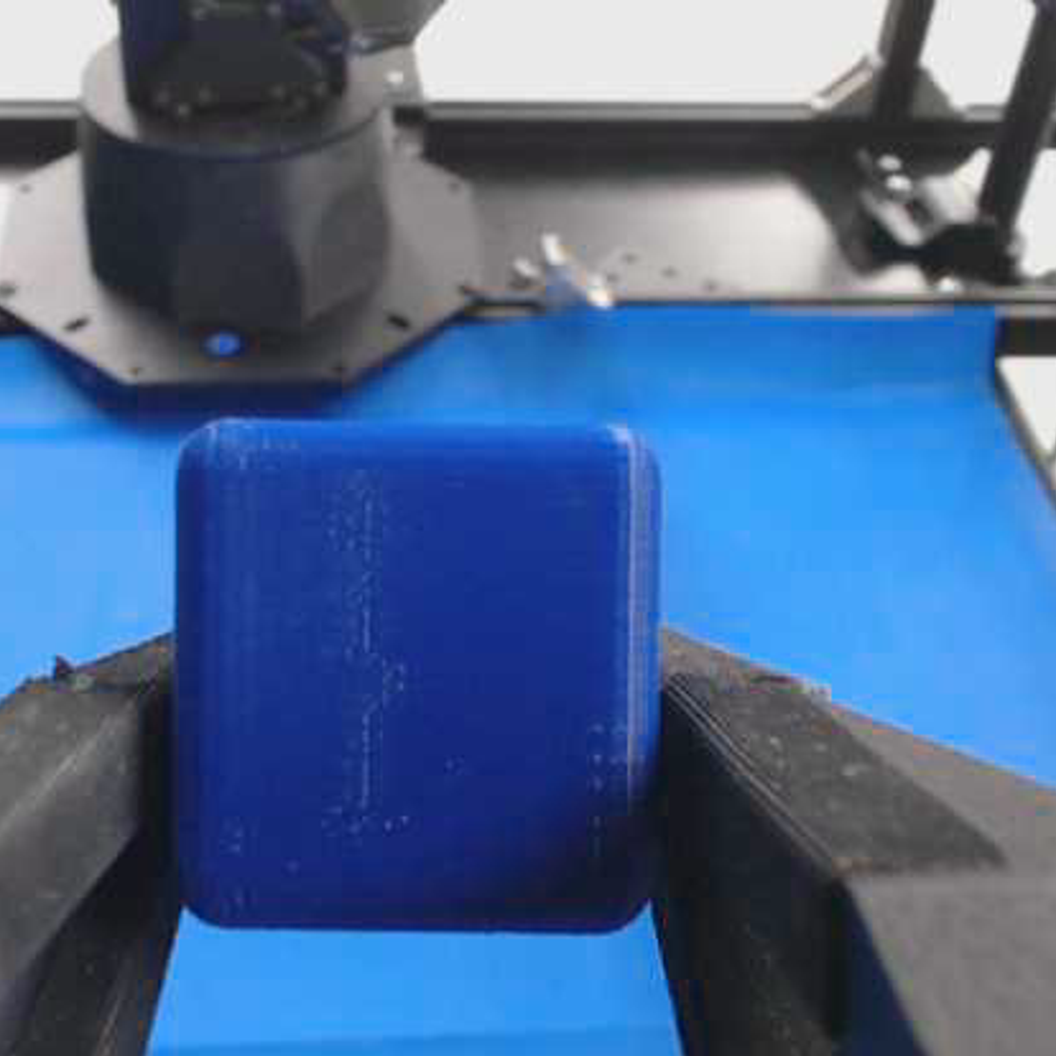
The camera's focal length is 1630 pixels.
> What would you say the width of the blue block is in cm?
Probably around 3.8 centimetres.
> Give the depth of the blue block relative to the camera. (in cm)
12.8 centimetres from the camera.
